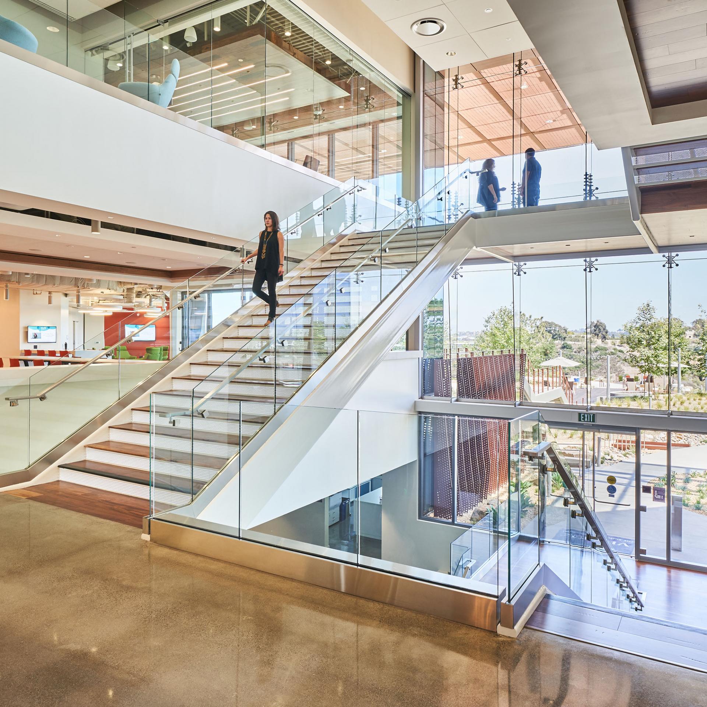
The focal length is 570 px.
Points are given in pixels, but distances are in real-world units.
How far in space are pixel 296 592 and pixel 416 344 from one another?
10.6m

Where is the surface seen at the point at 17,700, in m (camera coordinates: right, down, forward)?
(-1.41, 1.45, 2.39)

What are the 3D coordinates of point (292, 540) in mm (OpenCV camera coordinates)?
(-406, 1247, 3803)

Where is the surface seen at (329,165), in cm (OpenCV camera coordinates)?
(-50, -390, 1180)

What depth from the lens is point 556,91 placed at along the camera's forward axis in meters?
12.9

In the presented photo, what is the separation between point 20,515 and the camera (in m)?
4.96

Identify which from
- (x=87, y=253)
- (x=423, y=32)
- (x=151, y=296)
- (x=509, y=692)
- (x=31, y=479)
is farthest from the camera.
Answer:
(x=151, y=296)

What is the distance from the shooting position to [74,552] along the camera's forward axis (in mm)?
4090

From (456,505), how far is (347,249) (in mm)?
7457

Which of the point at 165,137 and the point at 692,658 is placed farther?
the point at 165,137

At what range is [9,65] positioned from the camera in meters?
6.11

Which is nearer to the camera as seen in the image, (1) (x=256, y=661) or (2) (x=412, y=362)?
(1) (x=256, y=661)

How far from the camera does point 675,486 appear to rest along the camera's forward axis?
36.1 ft

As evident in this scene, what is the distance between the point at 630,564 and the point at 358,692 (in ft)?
33.8

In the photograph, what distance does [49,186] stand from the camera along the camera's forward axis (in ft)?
22.3

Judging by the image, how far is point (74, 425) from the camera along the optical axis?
687 centimetres

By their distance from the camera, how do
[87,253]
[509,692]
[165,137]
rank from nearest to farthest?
[509,692] < [165,137] < [87,253]

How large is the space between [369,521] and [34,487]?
4230 millimetres

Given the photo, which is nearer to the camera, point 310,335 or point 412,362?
point 310,335

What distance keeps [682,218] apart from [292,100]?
7.07 meters

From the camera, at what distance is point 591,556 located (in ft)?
22.0

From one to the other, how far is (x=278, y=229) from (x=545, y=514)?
495 cm

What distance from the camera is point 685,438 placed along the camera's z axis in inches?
432
